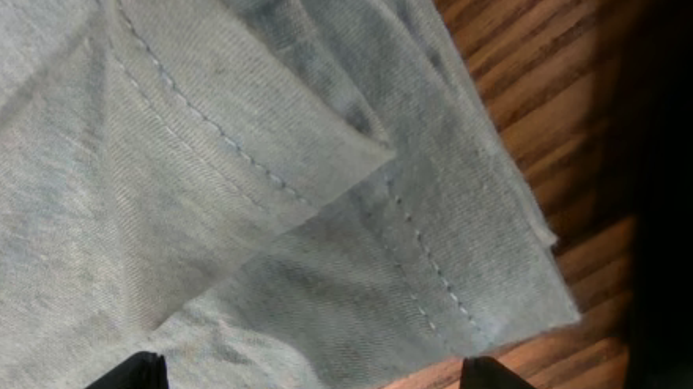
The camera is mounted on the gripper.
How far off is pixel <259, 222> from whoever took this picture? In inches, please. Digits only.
3.9
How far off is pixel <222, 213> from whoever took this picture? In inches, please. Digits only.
3.8
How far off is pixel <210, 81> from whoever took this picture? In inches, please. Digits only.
3.4
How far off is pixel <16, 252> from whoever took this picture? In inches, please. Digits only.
4.3
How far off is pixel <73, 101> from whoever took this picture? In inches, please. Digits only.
3.6
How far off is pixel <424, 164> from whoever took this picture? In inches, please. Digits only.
3.6
